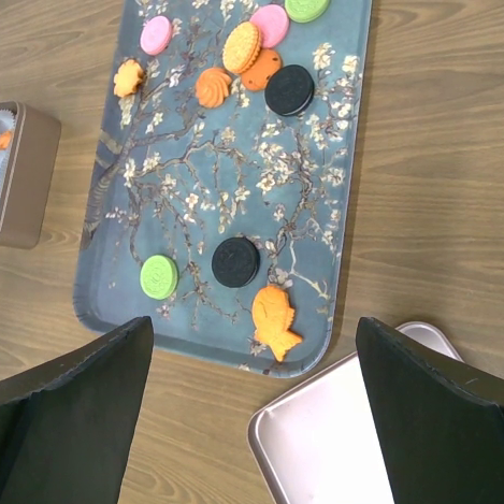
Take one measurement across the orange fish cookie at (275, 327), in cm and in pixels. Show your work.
True span: about 6.0 cm
Opposite edges: (264, 287), (283, 357)
Span in pixels = sqrt((283 - 264)^2 + (357 - 287)^2) = 73 px
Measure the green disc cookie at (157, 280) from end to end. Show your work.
True span: about 4.3 cm
Opposite edges: (152, 296), (166, 257)
Span in pixels = sqrt((166 - 152)^2 + (296 - 257)^2) = 41 px
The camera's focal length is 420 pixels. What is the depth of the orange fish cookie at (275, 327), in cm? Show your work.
Distance = focal length * true span / span in pixels = 420 * 6.0 / 73 = 34.5 cm
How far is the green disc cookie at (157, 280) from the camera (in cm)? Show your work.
Distance = focal length * true span / span in pixels = 420 * 4.3 / 41 = 44.0 cm
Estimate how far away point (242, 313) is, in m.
0.39
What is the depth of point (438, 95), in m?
0.33
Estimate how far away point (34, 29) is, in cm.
62.5
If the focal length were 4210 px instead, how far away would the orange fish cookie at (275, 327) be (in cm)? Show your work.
Distance = focal length * true span / span in pixels = 4210 * 6.0 / 73 = 346.0 cm
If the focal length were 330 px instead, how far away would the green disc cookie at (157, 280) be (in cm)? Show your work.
Distance = focal length * true span / span in pixels = 330 * 4.3 / 41 = 34.6 cm
